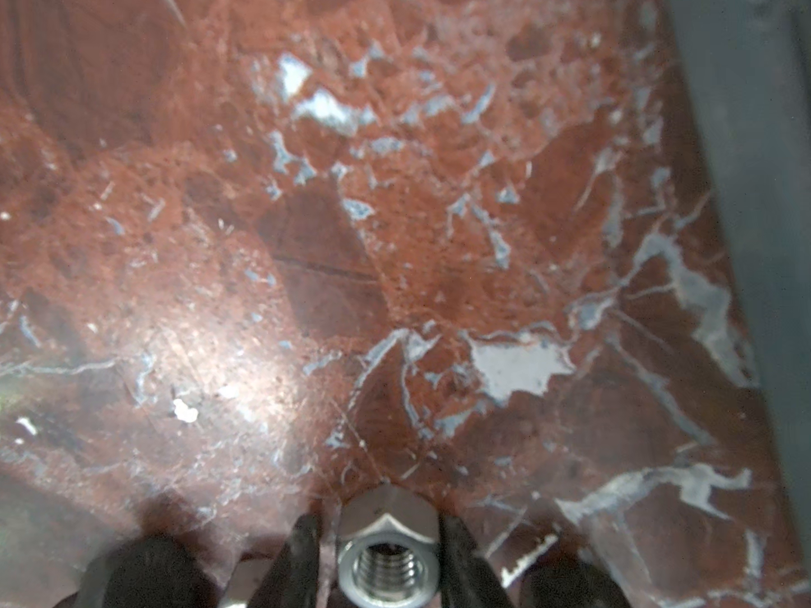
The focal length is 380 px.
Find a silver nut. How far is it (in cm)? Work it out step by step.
Position in the image: (389, 522)
Edges: (338, 550), (438, 550)
Apparent span = 438 - 338 = 100 px
True span ~ 2.2 cm
Depth = focal length * true span / apparent span = 380 * 2.2 / 100 = 8.4 cm
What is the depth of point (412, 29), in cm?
6.8
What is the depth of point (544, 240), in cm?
7.6
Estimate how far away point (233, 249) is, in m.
0.081
